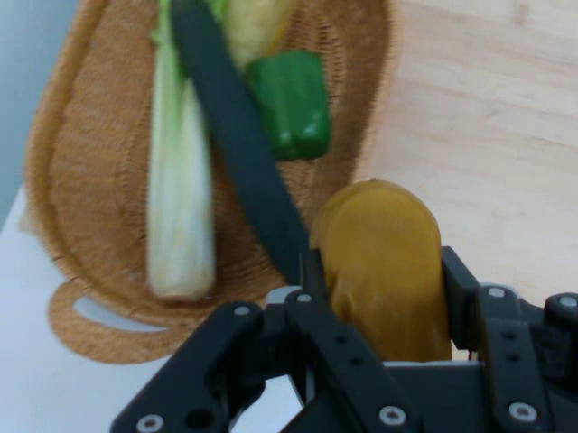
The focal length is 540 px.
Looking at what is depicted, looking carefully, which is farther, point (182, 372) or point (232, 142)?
point (232, 142)

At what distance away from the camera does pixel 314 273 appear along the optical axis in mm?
172

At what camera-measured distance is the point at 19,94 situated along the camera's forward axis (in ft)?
1.90

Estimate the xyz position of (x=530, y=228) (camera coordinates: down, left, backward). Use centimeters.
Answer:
(1.1, -20.7, -47.4)

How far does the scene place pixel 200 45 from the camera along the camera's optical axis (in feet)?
1.38

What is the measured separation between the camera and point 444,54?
52.0cm

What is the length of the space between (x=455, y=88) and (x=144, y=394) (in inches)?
18.45

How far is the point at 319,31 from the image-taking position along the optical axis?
1.633 ft

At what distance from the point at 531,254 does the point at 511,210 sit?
0.04m

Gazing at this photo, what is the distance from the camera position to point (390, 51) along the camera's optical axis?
43.8 centimetres

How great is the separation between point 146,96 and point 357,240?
0.36 m

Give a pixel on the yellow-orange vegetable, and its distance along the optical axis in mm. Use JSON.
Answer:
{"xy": [384, 271], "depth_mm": 168}

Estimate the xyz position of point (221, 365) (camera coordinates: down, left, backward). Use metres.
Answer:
(0.033, 0.015, -0.122)

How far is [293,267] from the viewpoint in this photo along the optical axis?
37.1 centimetres

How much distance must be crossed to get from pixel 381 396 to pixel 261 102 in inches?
14.07

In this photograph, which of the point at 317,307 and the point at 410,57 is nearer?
the point at 317,307

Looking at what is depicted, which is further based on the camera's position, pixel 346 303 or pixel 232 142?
pixel 232 142

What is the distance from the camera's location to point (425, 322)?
0.16 meters
